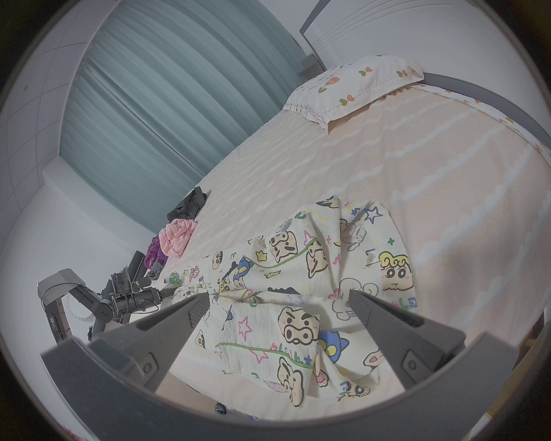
Input: Looking at this photo, what's the depth of the point at (169,162) in millimetres?
Output: It's about 1458 mm away.
Input: whats closer to the camera the point at (357,216) or the point at (207,212)
Output: The nearer one is the point at (357,216).
Input: What's the camera's distance to the point at (379,206) in millimetres?
Output: Maybe 168 mm.
Input: Which is further off, the point at (146,232) or the point at (231,290)?
Output: That would be the point at (146,232).
Input: the depth at the point at (199,181) in millimetres?
Output: Depth: 1688 mm.
Input: Now find how far the point at (207,212) is from the point at (169,162). (Unit: millimetres)
Output: The distance is about 1428 mm.
